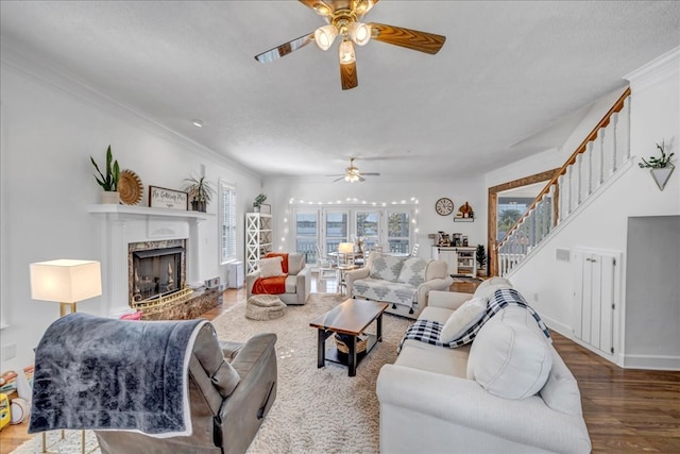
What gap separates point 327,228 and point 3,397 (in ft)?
21.4

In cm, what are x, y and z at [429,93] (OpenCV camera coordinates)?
(92, -137, 289)

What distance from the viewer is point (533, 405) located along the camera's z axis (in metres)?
1.33

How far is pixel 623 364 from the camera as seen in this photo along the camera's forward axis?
2.79 m

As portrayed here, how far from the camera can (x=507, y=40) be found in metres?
2.09

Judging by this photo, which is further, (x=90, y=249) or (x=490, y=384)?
(x=90, y=249)

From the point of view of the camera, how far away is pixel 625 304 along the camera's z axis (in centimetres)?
279

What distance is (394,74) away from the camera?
2553 millimetres

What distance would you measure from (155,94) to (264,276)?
9.77 feet

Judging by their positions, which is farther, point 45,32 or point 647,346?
point 647,346

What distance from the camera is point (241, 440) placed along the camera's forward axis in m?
1.62

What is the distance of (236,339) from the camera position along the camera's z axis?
11.2ft

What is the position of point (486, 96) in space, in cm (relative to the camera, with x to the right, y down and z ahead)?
(153, -137, 296)

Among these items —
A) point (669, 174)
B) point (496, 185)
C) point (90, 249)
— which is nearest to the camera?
point (669, 174)

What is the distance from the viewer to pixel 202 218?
15.0 feet

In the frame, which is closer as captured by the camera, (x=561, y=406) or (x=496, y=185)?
(x=561, y=406)

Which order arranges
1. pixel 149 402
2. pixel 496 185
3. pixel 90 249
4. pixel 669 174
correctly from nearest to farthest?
pixel 149 402 → pixel 669 174 → pixel 90 249 → pixel 496 185

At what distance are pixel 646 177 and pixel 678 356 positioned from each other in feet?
6.04

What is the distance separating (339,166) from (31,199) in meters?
4.78

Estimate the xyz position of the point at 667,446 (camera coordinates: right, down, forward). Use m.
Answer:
(2.12, 1.41, 1.83)

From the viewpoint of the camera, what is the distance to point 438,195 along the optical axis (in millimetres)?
7801

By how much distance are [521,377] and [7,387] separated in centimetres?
355

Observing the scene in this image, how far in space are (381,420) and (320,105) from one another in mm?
2951
